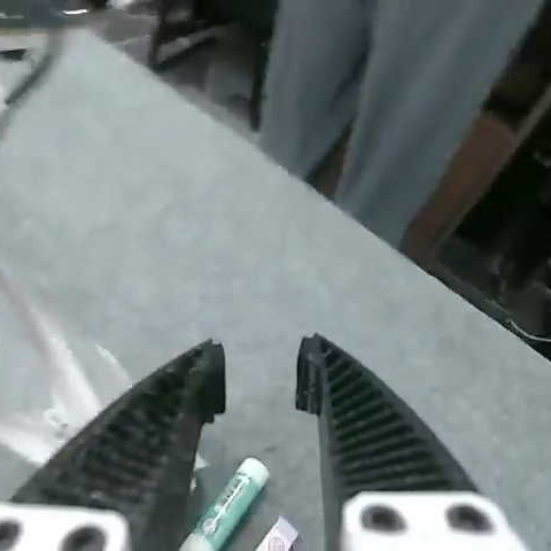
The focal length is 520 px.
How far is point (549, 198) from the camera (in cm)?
141.0
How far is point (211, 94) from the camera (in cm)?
179.2
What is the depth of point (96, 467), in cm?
8.6
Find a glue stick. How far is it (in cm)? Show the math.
Location: (229, 505)
Edge pixels: (214, 501), (239, 519)
Apparent size = √((239 − 214)² + (519 − 501)²) = 31 px
Actual size ≈ 1.9 cm
Distance from the camera = focal length × actual size ÷ apparent size = 520 × 1.9 ÷ 31 = 31.9 cm
